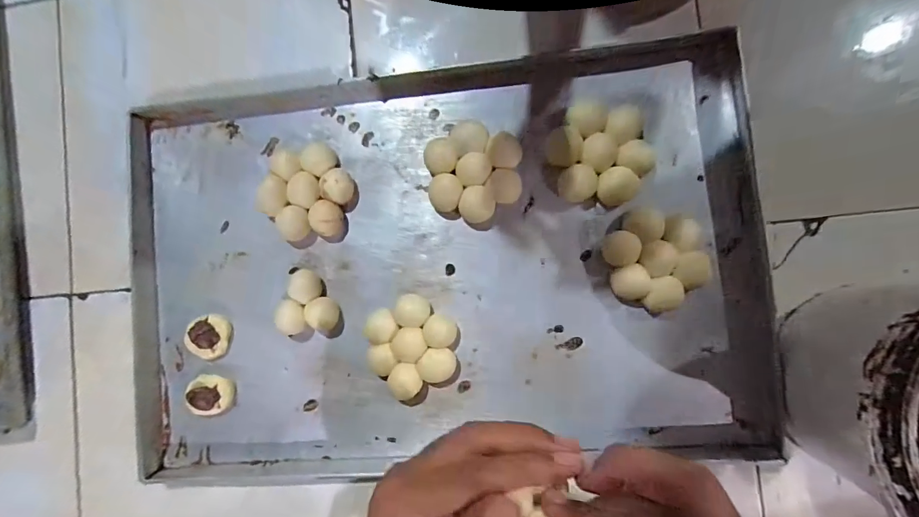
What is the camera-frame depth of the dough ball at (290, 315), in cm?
47.5
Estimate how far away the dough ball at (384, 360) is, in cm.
46.0
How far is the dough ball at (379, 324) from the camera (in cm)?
46.3
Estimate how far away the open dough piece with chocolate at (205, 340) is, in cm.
48.4
